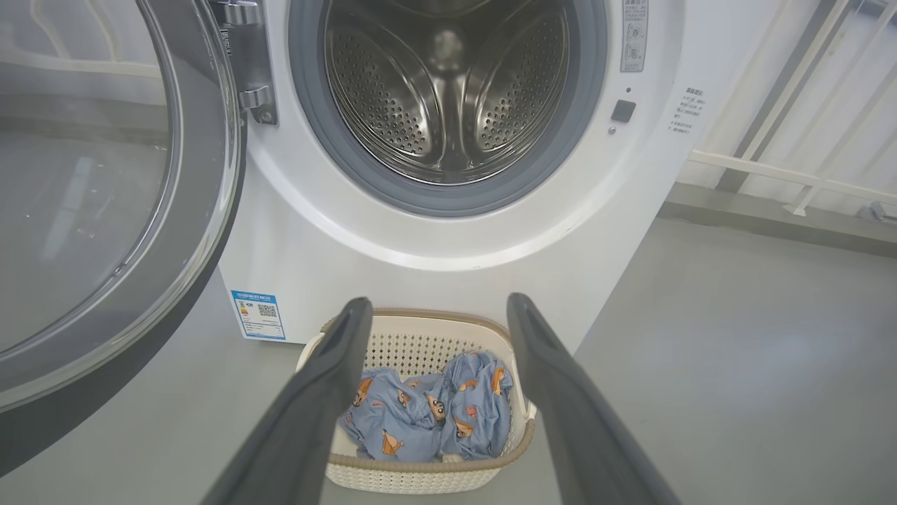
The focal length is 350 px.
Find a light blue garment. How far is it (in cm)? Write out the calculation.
Pixel: (478, 423)
Endpoints: (450, 404), (509, 407)
Size in the image = sqrt((509 - 450)^2 + (407 - 404)^2) = 59 px
Physical size: about 8.0 cm
Distance = focal length * physical size / size in the image = 350 * 8.0 / 59 = 47.5 cm
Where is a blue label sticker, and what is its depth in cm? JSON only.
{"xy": [256, 306], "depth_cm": 53.6}
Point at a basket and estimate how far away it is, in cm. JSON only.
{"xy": [418, 337], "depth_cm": 55.8}
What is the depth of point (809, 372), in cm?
72.3
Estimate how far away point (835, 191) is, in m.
1.206
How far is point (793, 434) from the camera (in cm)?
59.5
